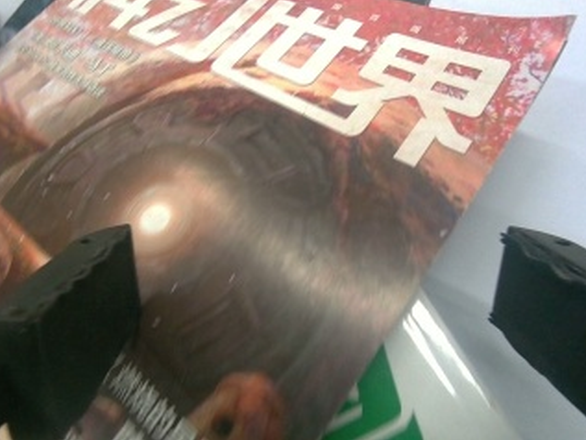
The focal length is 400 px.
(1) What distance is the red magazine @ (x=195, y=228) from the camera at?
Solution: 105 millimeters.
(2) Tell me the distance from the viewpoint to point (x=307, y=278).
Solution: 94 millimeters.
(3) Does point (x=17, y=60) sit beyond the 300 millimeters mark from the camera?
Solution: No.
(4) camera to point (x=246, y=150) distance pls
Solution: 113 millimeters.
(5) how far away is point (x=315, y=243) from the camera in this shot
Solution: 98 millimeters.
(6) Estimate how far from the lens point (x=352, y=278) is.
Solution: 92 millimeters.
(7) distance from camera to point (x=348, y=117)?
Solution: 112 millimeters.
